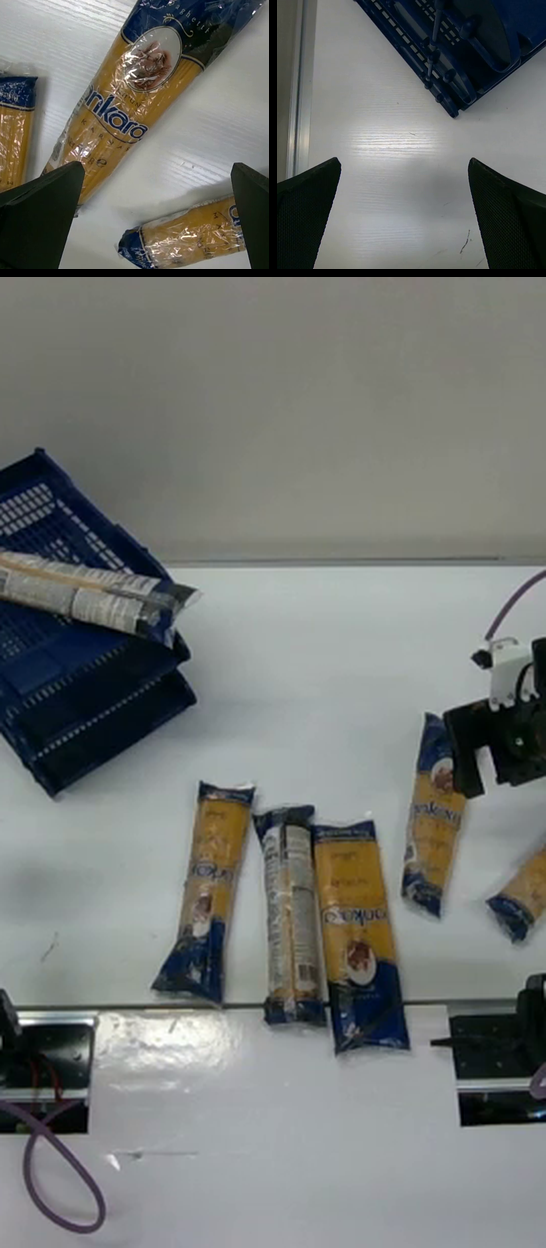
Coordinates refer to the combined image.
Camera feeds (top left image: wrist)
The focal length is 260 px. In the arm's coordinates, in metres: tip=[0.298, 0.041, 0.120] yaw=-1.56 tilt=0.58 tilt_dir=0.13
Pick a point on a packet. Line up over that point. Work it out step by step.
Packet: at (147, 69)
Going straight down, the gripper lands at: (169, 120)
Offset right in the picture: about -0.015 m
Offset up in the picture: about 0.049 m
Picture right, in the arm's axes = (cos(yaw), sin(yaw)) = (cos(-1.56), sin(-1.56)) = (0.011, -1.000)
Picture up, in the arm's axes = (-sin(yaw), cos(yaw)) = (1.000, 0.011)
Move = offset right * picture right + offset up * picture up = -0.015 * (0.011, -1.000) + 0.049 * (1.000, 0.011) = (0.049, 0.016) m
New position = tip + move = (0.298, 0.041) + (0.049, 0.016) = (0.347, 0.057) m
Distance to move = sqrt(0.049^2 + 0.016^2) = 0.052 m
Lined up already (within 0.02 m)? 0.052 >= 0.02, so no
